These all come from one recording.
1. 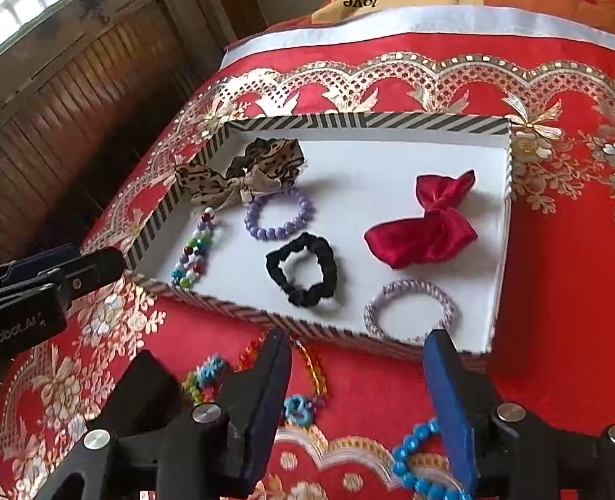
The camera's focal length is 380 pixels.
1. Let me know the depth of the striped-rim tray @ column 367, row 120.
The depth is 36.6 centimetres.
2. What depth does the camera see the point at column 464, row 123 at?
I'd estimate 31.9 centimetres.
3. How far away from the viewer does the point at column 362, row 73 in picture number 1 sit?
43.2 centimetres, roughly.
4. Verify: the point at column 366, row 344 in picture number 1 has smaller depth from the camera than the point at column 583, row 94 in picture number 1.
Yes.
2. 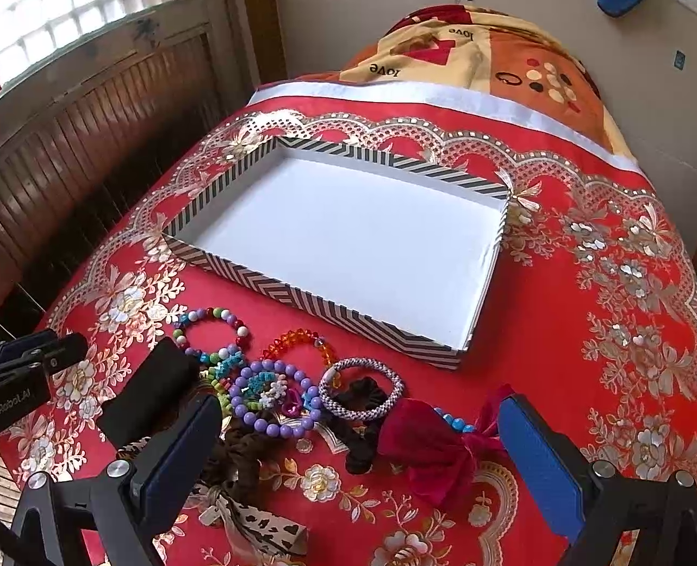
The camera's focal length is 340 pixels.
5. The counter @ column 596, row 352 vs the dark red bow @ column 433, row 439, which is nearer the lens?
The dark red bow is nearer the lens.
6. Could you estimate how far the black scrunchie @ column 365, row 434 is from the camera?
It's about 20.9 centimetres away.
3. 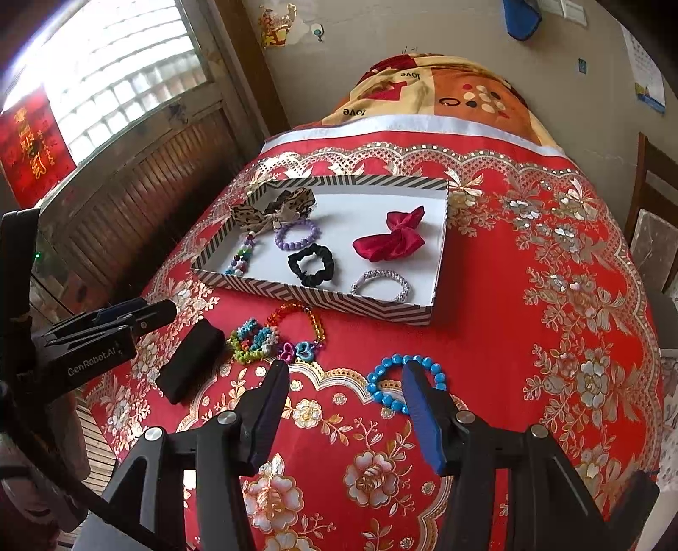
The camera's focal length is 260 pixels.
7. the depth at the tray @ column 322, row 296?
It's 25.7 centimetres away.
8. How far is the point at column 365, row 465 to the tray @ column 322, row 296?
Roughly 16.2 centimetres.
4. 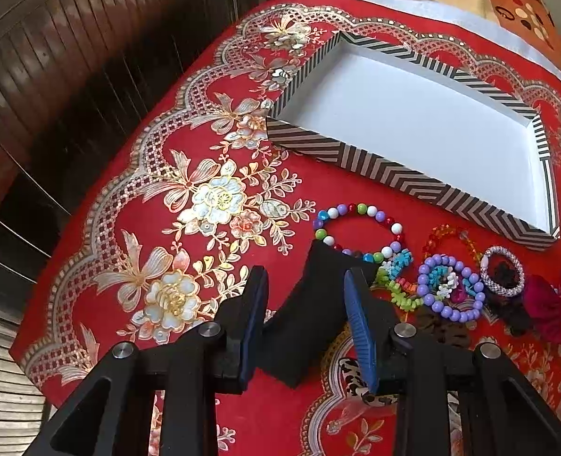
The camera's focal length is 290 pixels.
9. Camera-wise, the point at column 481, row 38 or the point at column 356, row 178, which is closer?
The point at column 356, row 178 sits closer.
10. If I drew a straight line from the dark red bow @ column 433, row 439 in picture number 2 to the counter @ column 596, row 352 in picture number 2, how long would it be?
Close to 18.5 centimetres.
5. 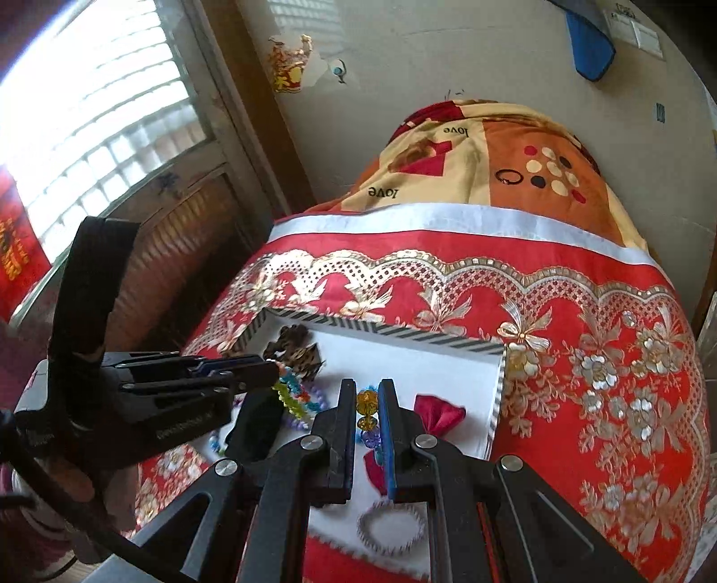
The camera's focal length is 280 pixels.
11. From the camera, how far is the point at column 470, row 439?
It's about 22.7 centimetres away.
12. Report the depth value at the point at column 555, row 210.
Around 30.7 centimetres.
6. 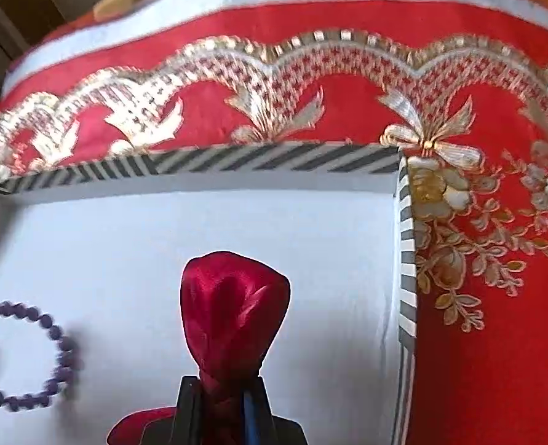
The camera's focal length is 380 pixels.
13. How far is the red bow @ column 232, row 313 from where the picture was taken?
About 10.1 centimetres.
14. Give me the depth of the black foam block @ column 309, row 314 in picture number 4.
About 19.5 centimetres from the camera.
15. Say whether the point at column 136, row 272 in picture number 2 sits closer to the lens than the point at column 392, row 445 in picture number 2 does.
No.
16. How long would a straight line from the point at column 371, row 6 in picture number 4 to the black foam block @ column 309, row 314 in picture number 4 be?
Roughly 49.8 centimetres in a straight line.
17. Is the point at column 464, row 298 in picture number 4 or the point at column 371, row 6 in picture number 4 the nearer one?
The closer one is the point at column 464, row 298 in picture number 4.
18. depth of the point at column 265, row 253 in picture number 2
34.2 centimetres or so.
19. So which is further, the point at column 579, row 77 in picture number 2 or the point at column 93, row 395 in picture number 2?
The point at column 579, row 77 in picture number 2 lies farther out.
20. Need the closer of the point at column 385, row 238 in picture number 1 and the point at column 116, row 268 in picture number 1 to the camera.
The point at column 116, row 268 in picture number 1 is closer to the camera.
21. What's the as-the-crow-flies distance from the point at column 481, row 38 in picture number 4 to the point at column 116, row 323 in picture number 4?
roughly 65.6 centimetres
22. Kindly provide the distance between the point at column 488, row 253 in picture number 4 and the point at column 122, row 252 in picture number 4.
Just about 34.0 centimetres.
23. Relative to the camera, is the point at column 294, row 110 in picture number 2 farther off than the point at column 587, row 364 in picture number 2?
Yes.
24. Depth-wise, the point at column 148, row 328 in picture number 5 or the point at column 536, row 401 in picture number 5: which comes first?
The point at column 536, row 401 in picture number 5, by the look of it.
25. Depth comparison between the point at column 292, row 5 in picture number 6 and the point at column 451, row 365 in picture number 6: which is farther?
My answer is the point at column 292, row 5 in picture number 6.
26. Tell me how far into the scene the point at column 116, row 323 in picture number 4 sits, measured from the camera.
I'd say 22.0 centimetres.
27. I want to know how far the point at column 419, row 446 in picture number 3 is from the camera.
It's 18.1 centimetres away.
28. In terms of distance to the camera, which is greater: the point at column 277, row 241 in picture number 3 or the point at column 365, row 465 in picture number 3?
Looks like the point at column 277, row 241 in picture number 3.
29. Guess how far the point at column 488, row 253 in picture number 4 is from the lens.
Roughly 21.4 centimetres.
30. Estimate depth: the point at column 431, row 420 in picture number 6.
It's roughly 13.9 centimetres from the lens.
